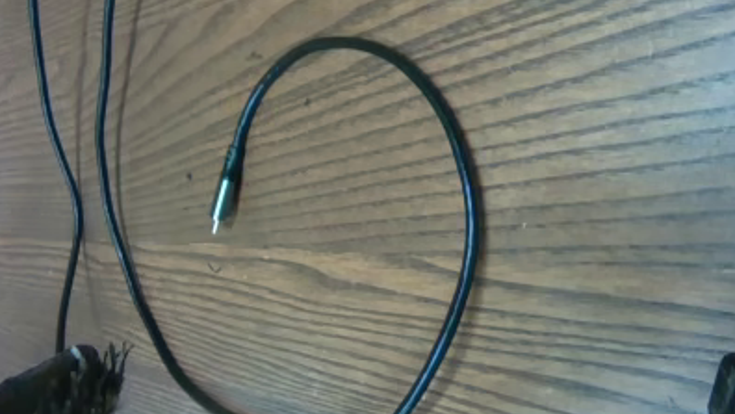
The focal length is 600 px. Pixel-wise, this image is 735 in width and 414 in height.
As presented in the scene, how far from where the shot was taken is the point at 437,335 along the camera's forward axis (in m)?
0.232

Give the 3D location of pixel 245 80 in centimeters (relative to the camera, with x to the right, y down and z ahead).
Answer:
(-5.7, -6.1, 29.1)

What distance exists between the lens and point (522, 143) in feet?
0.658

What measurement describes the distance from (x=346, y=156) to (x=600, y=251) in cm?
11.2

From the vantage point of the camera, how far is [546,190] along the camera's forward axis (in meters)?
0.197

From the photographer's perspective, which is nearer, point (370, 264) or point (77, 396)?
point (77, 396)

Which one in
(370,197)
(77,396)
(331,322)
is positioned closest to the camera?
(77,396)

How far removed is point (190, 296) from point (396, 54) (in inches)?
7.21

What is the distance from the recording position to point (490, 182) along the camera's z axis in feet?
0.688

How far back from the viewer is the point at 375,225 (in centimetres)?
24.7

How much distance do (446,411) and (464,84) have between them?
123 millimetres

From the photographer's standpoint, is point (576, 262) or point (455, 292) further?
point (455, 292)

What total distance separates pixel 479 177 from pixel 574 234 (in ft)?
0.130

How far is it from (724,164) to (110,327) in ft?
1.183

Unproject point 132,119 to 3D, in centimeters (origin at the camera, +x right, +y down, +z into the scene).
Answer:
(-13.5, -5.1, 35.9)

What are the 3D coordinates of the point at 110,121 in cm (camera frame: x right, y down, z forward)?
(-15.4, -5.2, 37.6)

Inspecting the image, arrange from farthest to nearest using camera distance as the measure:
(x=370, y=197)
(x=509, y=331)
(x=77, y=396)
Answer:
(x=370, y=197) → (x=509, y=331) → (x=77, y=396)

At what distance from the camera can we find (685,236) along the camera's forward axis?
17.0cm

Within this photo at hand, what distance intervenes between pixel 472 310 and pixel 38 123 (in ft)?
1.184

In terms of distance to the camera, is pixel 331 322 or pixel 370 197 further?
pixel 331 322

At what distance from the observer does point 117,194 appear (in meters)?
0.376

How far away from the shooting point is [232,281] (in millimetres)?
311

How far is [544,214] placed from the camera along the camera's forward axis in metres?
0.198
